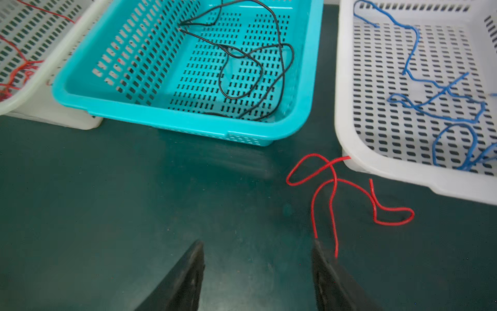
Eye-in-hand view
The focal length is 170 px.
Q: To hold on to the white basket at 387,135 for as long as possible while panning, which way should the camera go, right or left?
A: Right
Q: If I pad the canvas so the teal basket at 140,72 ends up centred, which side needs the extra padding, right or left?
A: Left
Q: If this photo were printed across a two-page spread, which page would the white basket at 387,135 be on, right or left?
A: Right
